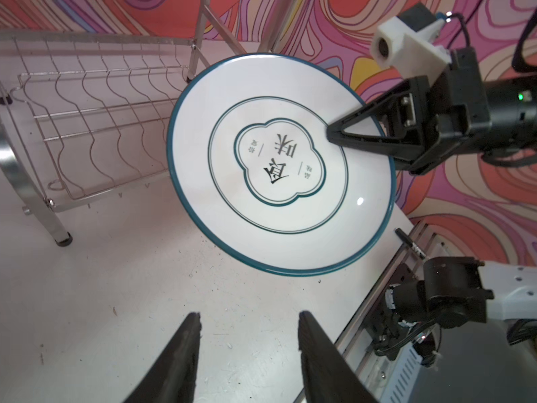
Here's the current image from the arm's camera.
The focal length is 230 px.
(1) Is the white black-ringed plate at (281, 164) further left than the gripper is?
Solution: no
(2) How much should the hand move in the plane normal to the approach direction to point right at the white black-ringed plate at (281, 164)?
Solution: 3.1 centimetres right; 2.2 centimetres up
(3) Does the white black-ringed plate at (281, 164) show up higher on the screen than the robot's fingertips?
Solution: yes
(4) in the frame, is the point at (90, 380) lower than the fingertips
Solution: yes
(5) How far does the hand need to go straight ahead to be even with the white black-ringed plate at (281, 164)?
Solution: 13.4 centimetres
